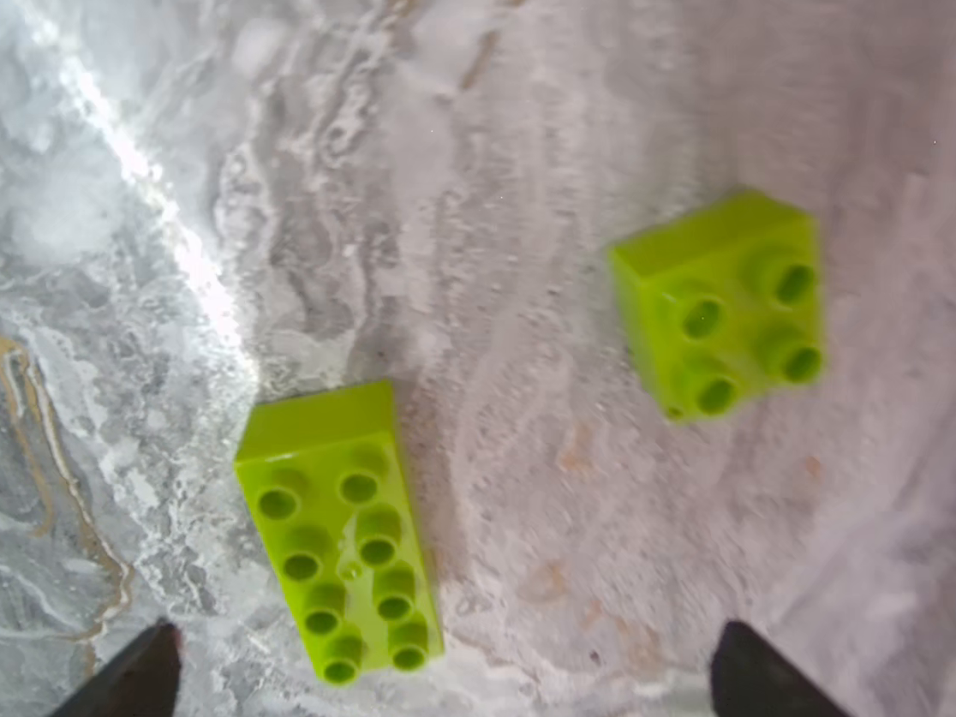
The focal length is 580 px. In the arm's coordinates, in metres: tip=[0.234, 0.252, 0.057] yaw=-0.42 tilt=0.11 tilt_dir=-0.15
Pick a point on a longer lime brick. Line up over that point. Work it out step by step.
Longer lime brick: at (319, 459)
Where the gripper would land: (419, 462)
Offset right in the picture ≈ -0.022 m
Offset up in the picture ≈ 0.017 m
Picture right, in the arm's axes = (cos(yaw), sin(yaw)) = (cos(-0.42), sin(-0.42)) = (0.913, -0.408)
Picture up, in the arm's axes = (-sin(yaw), cos(yaw)) = (0.408, 0.913)
Move = offset right × picture right + offset up × picture up = -0.022 × (0.913, -0.408) + 0.017 × (0.408, 0.913) = (-0.013, 0.024) m
Target = tip + move = (0.234, 0.252) + (-0.013, 0.024) = (0.221, 0.276) m
Distance to move = √((-0.013)² + 0.024²) = 0.027 m
Lined up before the move (within 0.02 m)? 0.027 ≥ 0.02, so no
